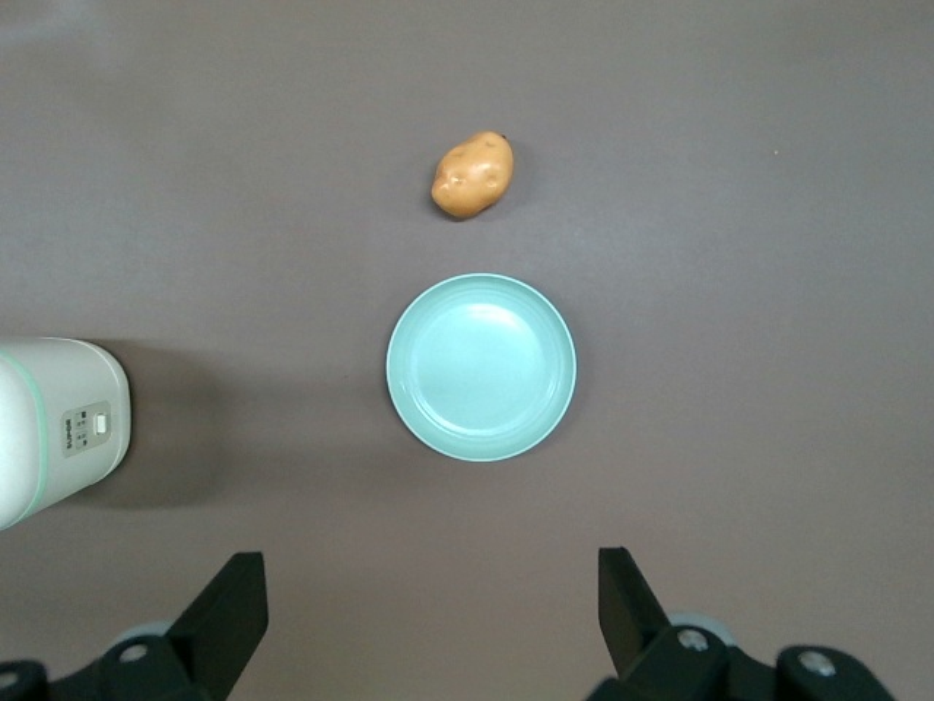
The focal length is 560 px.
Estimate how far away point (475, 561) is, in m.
0.629
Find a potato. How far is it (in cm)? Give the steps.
Position in the image: (475, 171)
Edges: (433, 199), (511, 153)
Size in the image = √((511 − 433)² + (199 − 153)²) = 91 px
True size ≈ 8.8 cm
Distance from the camera = focal length × true size ÷ size in the image = 560 × 8.8 ÷ 91 = 54.2 cm
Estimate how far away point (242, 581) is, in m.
0.125
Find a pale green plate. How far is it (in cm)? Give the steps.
Position in the image: (482, 364)
Edges: (387, 367), (575, 367)
Size in the image = 575 − 387 = 188 px
True size ≈ 19.8 cm
Distance from the camera = focal length × true size ÷ size in the image = 560 × 19.8 ÷ 188 = 59.0 cm
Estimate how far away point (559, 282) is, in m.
0.602
